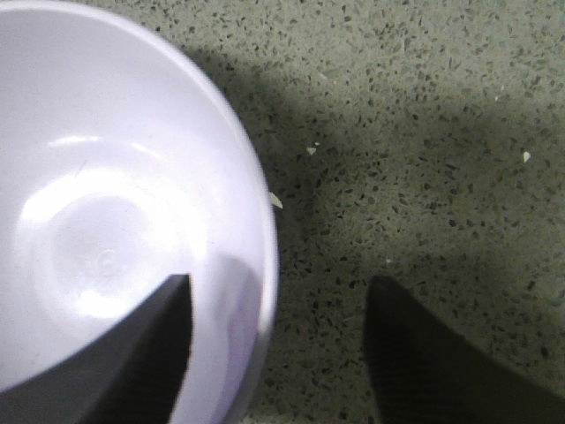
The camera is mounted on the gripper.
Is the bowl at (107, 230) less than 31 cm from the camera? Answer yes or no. yes
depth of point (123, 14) 17.5 cm
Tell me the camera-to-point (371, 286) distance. 11.4 cm
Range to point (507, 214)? 14.8 cm
